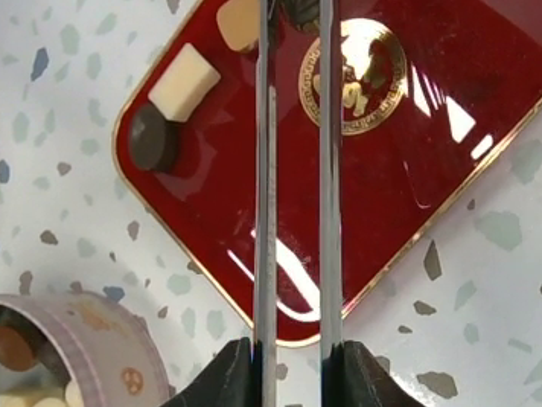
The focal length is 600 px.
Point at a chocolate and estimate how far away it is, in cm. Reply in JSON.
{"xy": [154, 136], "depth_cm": 31.6}
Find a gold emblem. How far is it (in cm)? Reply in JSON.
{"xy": [373, 57], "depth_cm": 28.6}
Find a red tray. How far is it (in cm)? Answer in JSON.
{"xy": [478, 6], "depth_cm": 26.7}
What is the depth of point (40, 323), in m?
0.291
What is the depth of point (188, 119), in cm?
32.8
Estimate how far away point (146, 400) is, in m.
0.322
